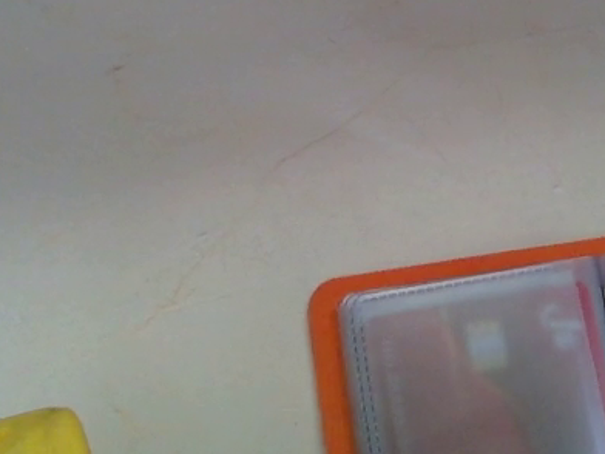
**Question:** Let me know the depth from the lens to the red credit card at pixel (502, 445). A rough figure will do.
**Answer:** approx. 14 centimeters

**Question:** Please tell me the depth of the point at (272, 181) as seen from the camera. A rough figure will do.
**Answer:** approx. 15 centimeters

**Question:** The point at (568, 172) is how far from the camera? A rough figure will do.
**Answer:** approx. 15 centimeters

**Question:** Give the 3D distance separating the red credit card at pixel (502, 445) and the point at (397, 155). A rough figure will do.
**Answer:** approx. 7 centimeters

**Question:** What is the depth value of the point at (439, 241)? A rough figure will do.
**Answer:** approx. 15 centimeters

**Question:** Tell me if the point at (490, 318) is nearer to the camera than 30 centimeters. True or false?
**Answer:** true

